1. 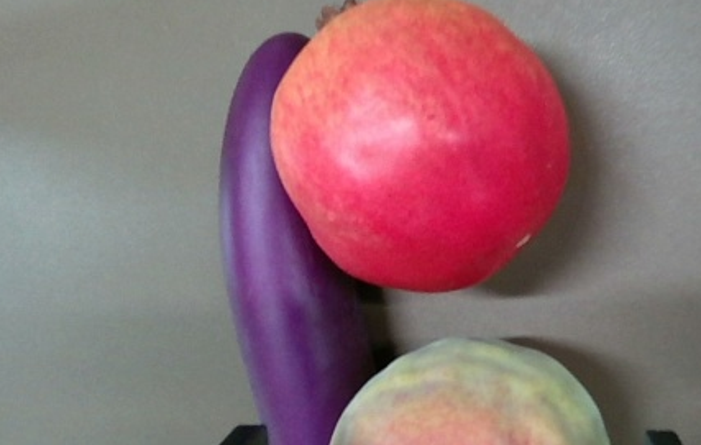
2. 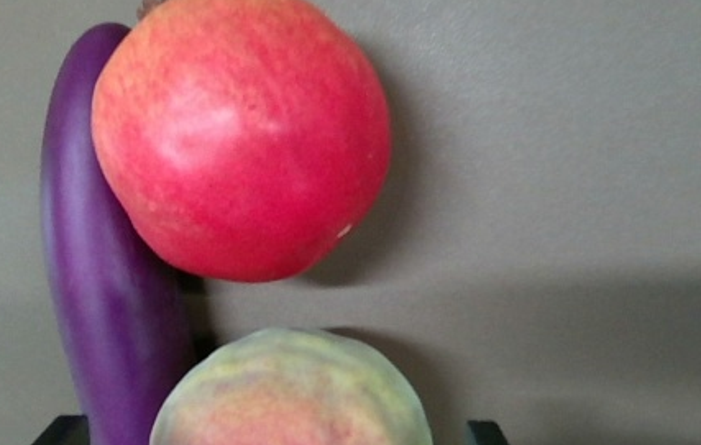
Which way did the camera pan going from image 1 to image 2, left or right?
Right
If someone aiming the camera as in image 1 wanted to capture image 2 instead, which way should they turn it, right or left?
Right
